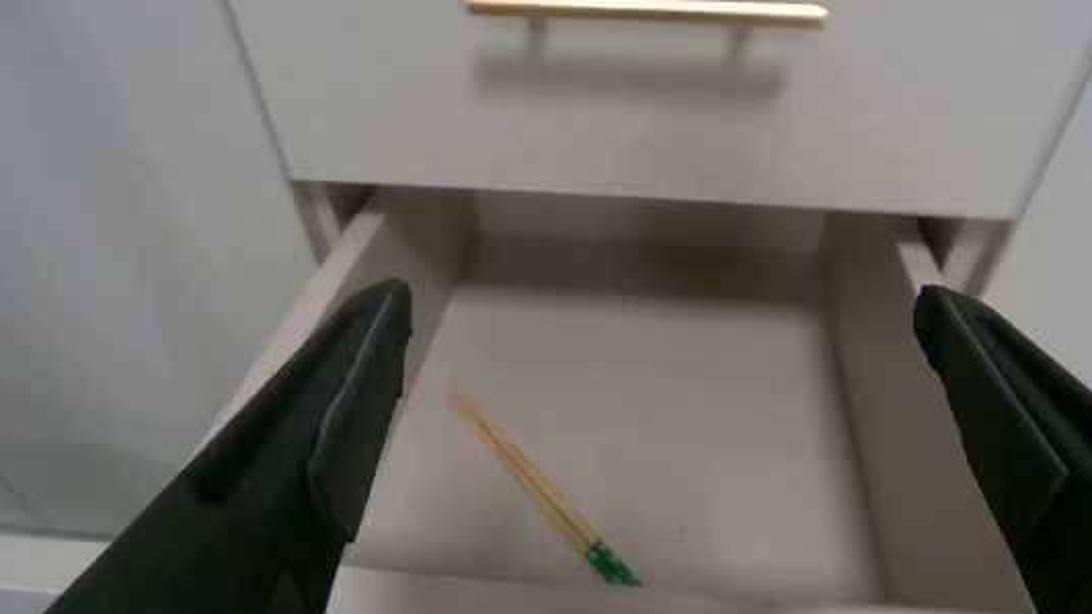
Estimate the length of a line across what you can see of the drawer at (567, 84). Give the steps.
Physical span ≈ 38.1 cm
Endpoints: (259, 84), (1076, 84)
Apparent span = 1076 − 259 = 817 px
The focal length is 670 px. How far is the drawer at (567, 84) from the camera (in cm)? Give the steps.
Distance = focal length × physical span ÷ apparent span = 670 × 38.1 ÷ 817 = 31.2 cm
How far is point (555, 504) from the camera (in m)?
0.395
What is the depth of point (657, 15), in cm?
26.6
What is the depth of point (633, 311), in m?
0.511
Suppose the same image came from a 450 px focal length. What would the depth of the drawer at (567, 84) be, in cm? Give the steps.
Distance = focal length × physical span ÷ apparent span = 450 × 38.1 ÷ 817 = 21.0 cm
